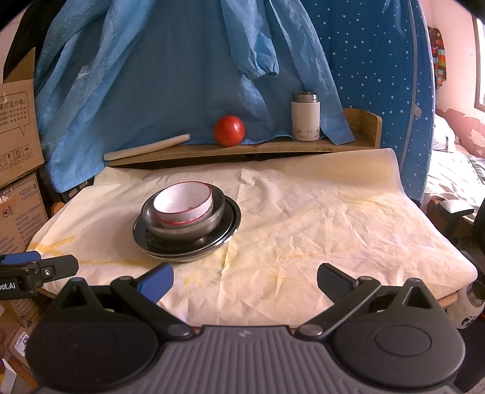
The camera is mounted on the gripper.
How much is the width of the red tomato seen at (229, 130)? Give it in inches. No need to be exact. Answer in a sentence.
A grasp on the red tomato seen at (229, 130) requires a jaw opening of about 3 inches.

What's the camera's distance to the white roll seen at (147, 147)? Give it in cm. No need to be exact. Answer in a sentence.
Looking through the camera, the white roll seen at (147, 147) is about 50 centimeters away.

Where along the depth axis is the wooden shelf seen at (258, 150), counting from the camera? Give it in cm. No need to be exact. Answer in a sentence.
From the viewpoint of this photo, the wooden shelf seen at (258, 150) is 47 centimeters away.

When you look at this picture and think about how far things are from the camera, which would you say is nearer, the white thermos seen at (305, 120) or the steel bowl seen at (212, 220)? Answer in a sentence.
In the depth comparison of the white thermos seen at (305, 120) and the steel bowl seen at (212, 220), the closer one is the steel bowl.

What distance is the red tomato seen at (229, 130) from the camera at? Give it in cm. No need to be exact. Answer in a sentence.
The red tomato seen at (229, 130) has a depth from the camera of 45 centimeters.

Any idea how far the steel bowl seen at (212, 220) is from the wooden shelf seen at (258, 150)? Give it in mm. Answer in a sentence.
The Euclidean distance from the steel bowl seen at (212, 220) to the wooden shelf seen at (258, 150) measures 236 millimeters.

